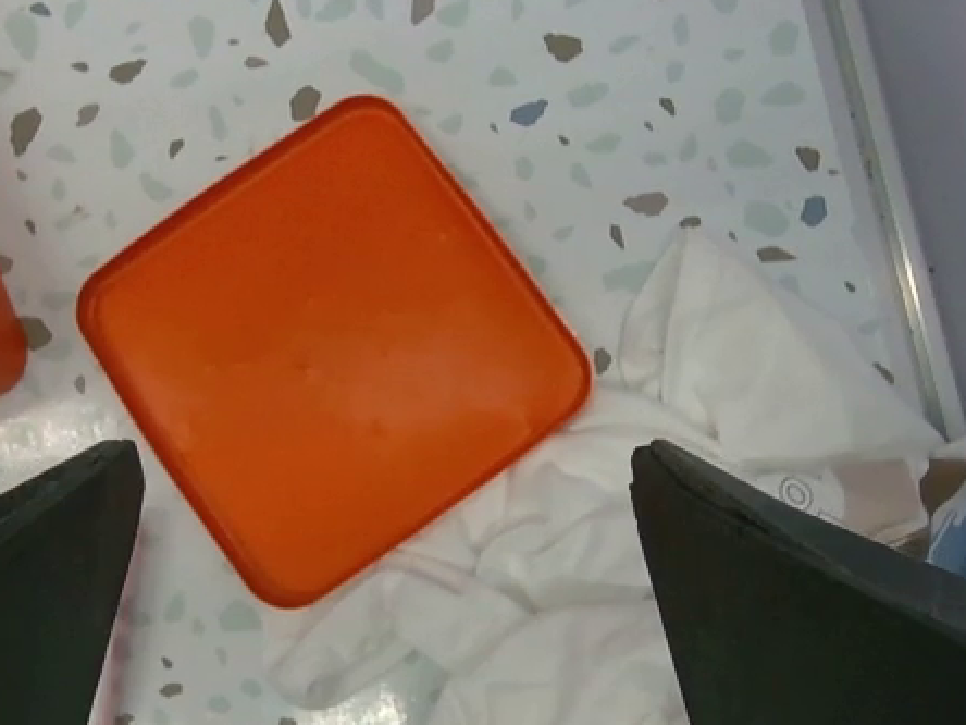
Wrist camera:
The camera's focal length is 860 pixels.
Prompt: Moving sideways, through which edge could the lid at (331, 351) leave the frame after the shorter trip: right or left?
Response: left

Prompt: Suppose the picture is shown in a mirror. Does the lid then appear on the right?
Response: yes

